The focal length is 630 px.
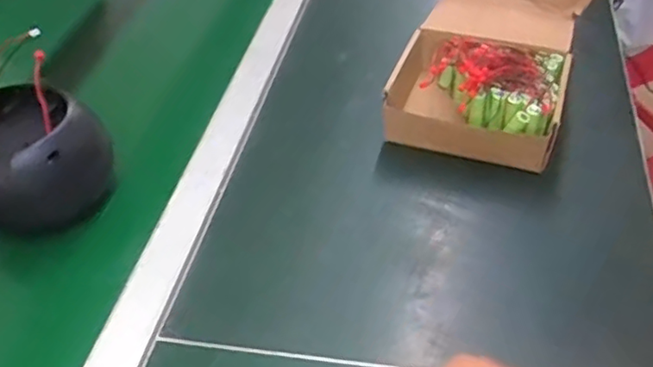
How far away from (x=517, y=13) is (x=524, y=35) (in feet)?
0.093

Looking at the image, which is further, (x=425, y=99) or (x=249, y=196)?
(x=425, y=99)

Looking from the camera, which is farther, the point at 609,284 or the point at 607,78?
the point at 607,78

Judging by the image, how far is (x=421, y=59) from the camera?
2.206ft

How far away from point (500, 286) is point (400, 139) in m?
0.188

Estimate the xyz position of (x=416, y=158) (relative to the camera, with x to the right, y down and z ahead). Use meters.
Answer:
(0.089, -0.025, 0.619)

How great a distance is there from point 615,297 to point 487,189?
6.19 inches

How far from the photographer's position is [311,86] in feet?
2.278

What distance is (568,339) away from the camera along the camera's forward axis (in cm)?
45.9

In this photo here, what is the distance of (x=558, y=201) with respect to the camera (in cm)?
56.4

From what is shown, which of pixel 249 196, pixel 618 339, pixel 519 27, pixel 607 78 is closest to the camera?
pixel 618 339

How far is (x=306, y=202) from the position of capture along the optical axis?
1.914 feet

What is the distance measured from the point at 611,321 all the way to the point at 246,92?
443mm

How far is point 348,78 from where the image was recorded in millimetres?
700

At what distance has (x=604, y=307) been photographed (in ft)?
1.541

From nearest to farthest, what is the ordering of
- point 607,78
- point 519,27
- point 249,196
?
point 249,196
point 607,78
point 519,27

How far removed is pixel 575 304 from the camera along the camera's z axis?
1.556ft

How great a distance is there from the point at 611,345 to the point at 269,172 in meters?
0.342

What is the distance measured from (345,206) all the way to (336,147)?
8.5 centimetres

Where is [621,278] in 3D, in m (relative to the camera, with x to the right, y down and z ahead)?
(0.240, 0.077, 0.488)

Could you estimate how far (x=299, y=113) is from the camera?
669 millimetres

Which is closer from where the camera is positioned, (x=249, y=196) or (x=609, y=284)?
(x=609, y=284)

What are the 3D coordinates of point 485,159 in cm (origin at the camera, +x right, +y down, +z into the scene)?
(15.3, -2.3, 59.5)
